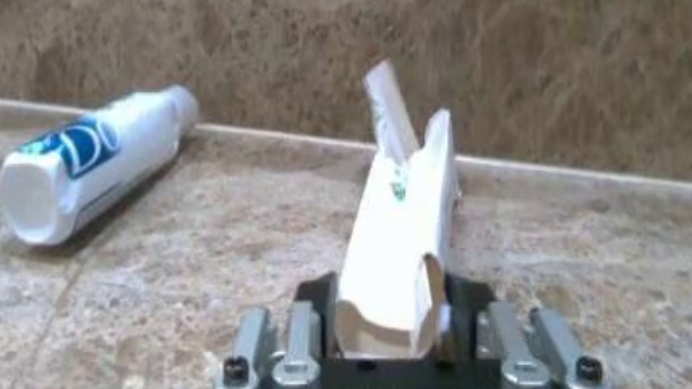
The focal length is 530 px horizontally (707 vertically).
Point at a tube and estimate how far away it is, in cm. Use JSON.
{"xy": [91, 161], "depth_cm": 25.3}
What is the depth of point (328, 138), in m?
0.375
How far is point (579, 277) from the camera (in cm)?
25.8
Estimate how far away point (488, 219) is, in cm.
30.0
